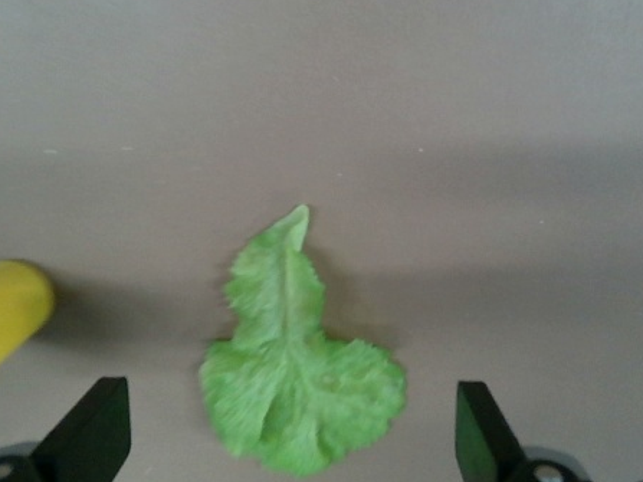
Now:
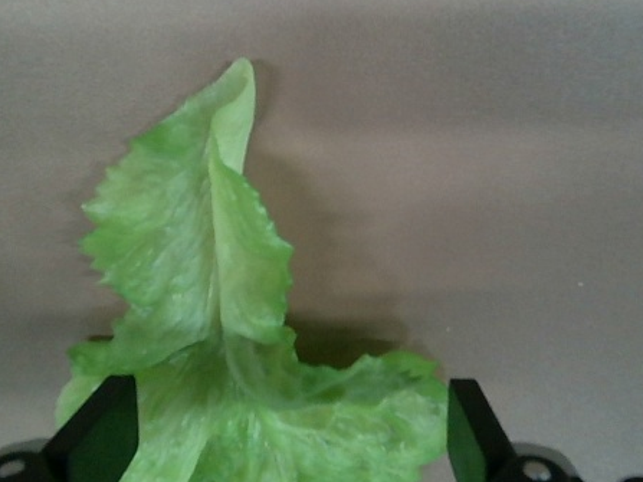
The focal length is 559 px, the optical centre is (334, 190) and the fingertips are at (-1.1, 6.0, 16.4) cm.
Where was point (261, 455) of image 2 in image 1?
[301, 405]
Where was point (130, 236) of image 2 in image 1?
[246, 284]
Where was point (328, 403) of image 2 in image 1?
[338, 377]
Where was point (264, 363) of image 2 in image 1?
[307, 348]
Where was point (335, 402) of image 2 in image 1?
[341, 376]
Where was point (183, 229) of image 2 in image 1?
[271, 281]
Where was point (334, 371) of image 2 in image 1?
[341, 357]
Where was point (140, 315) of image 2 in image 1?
[246, 324]
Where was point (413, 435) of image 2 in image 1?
[382, 397]
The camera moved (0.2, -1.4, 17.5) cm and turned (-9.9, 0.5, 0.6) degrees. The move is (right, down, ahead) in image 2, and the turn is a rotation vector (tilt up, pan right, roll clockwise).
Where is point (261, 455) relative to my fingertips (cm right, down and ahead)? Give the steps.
Match in image 1: (301, 405)
Lens distortion: small
Without the rotation = (301, 405) rotated by (9.9, -0.5, -0.6) degrees = (299, 300)
Parallax in y = 300 − 455 = -155 px
Pixels from centre = 300 − 190 = 110 px
Depth = (focal length × move down − pixels from centre × move ahead) ÷ parallax = (559 × (-1.4) − 110 × 17.5) ÷ (-155) = (-782.6 − 1925) ÷ (-155) = -2707.6 ÷ (-155) = 17.5 cm
Right of the camera = (x − centre x) × depth ÷ focal length = (261 − 334) × 17.5 ÷ 559 = -2.3 cm
Down from the camera = (y − centre y) × depth ÷ focal length = (455 − 190) × 17.5 ÷ 559 = 8.3 cm
From the fingertips = (right, down, depth) − fingertips = (-2.3, 8.3, 17.5) − (-1.1, 6.0, 16.4) = (-1.2, 2.3, 1.1) cm
Between the fingers? no
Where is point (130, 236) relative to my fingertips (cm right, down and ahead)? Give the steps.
Match in image 1: (246, 284)
Lens distortion: small
Without the rotation = (246, 284) rotated by (9.9, -0.5, -0.6) degrees = (243, 188)
Parallax in x = 243 − 130 = 113 px
Pixels from centre = 243 − 334 = -91 px
Depth = (focal length × move right − pixels from centre × move ahead) ÷ parallax = (559 × 0.2 − (-91) × 17.5) ÷ 113 = (111.8 − (-1592.5)) ÷ 113 = 1704.3 ÷ 113 = 15.1 cm
Right of the camera = (x − centre x) × depth ÷ focal length = (130 − 334) × 15.1 ÷ 559 = -5.5 cm
Down from the camera = (y − centre y) × depth ÷ focal length = (236 − 190) × 15.1 ÷ 559 = 1.2 cm
From the fingertips = (right, down, depth) − fingertips = (-5.5, 1.2, 15.1) − (-1.1, 6.0, 16.4) = (-4.4, -4.8, -1.3) cm
Between the fingers? no
